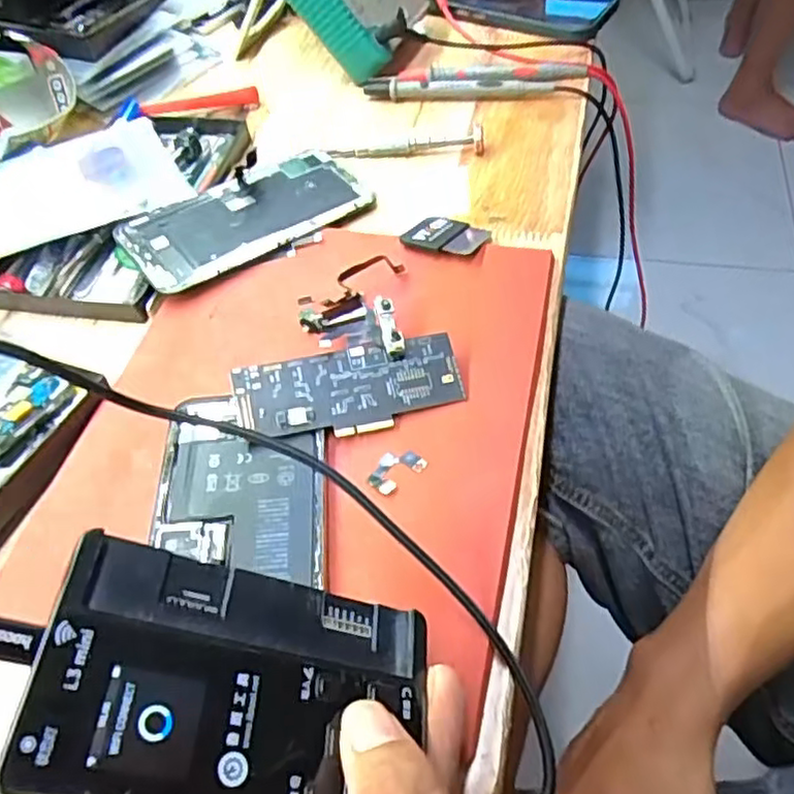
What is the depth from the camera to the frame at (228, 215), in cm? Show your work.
Opposite edges: (128, 266), (353, 175)
True span parallel to the image plane: about 13.7 cm
Span in the image = sqrt((353 - 128)^2 + (266 - 175)^2) = 243 px
Focal length: about 690 px
Distance from the camera = focal length * true span / span in the image = 690 * 13.7 / 243 = 38.9 cm
